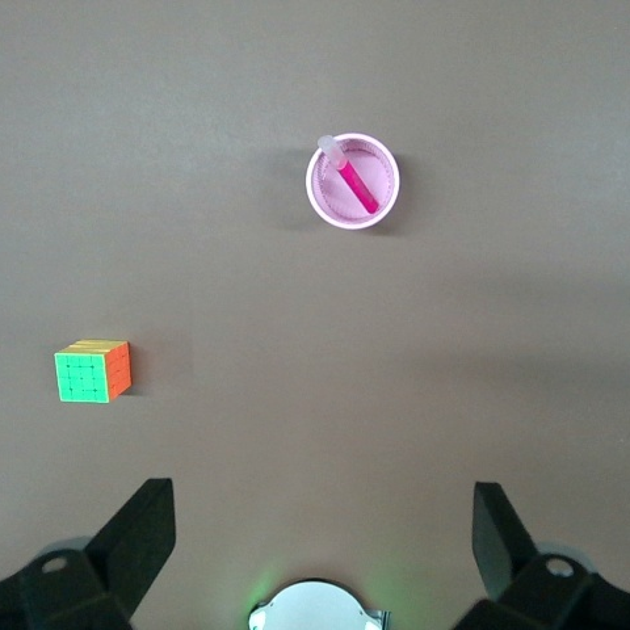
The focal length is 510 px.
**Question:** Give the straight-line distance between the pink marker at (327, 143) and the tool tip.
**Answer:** 38 centimeters.

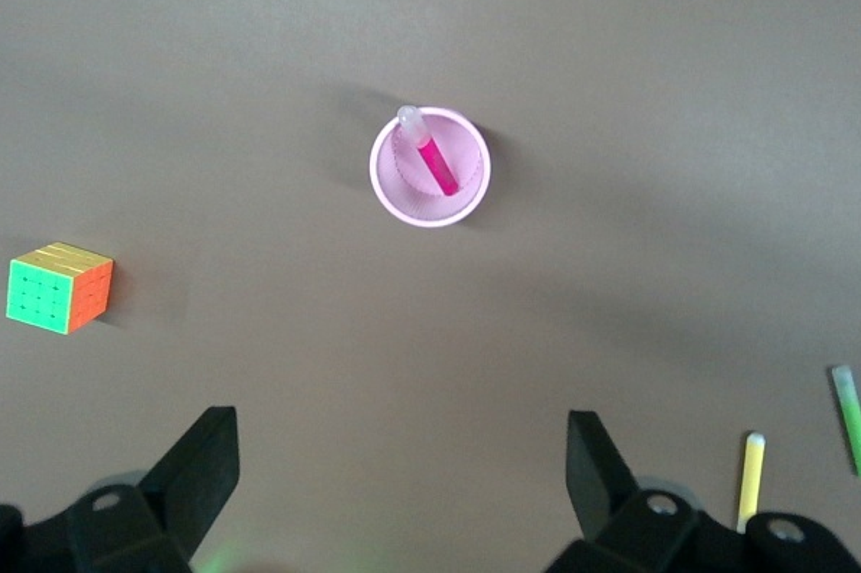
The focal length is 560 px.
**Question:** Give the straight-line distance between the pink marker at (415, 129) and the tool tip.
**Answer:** 27 centimeters.

